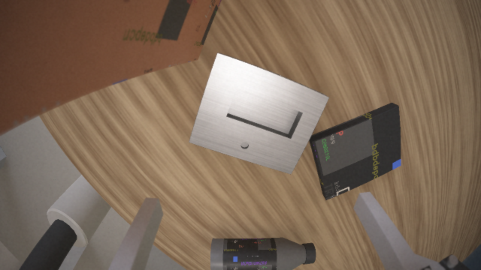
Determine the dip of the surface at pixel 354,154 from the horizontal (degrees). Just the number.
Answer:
0
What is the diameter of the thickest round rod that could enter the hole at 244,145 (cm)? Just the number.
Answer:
0.7
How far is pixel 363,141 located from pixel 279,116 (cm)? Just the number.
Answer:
9.5
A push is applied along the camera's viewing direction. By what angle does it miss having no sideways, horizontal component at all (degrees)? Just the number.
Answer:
22
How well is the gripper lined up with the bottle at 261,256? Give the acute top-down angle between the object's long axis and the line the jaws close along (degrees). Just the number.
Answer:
1
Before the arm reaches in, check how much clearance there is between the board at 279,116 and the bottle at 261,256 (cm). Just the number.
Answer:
9.9
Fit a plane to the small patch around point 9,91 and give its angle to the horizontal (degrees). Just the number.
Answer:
90
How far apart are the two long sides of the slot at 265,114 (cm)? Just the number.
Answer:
2.7
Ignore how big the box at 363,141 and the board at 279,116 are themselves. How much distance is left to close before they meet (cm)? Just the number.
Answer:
0.4
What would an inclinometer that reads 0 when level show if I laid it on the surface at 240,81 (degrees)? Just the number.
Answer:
0
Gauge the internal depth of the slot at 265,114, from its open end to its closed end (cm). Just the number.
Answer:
1.2
